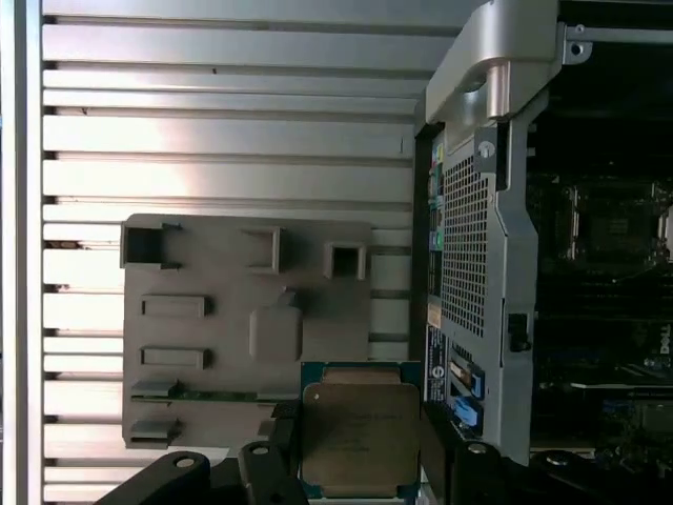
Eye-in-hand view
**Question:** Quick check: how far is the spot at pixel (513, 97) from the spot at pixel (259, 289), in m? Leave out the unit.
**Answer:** 0.248

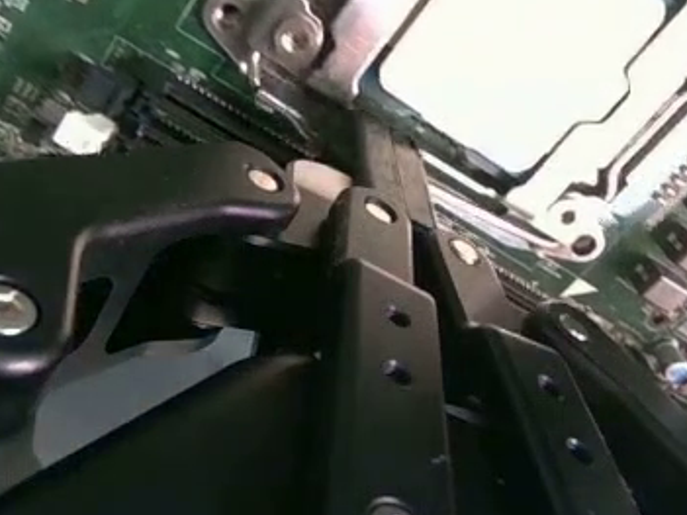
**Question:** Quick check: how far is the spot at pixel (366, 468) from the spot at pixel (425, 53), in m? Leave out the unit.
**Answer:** 0.096

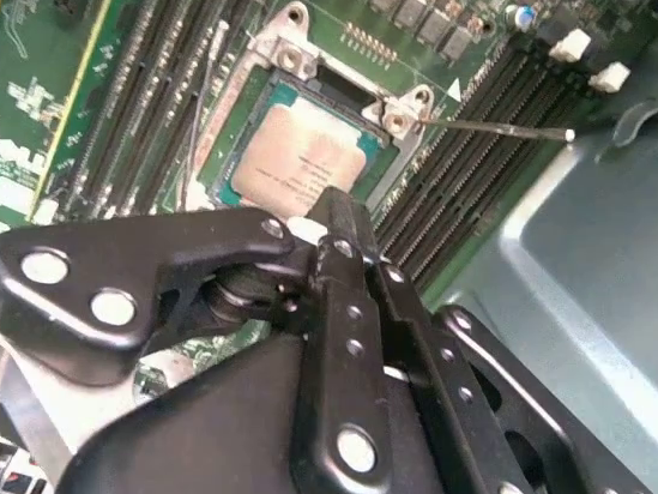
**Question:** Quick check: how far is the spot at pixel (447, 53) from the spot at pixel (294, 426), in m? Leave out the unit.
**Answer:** 0.149

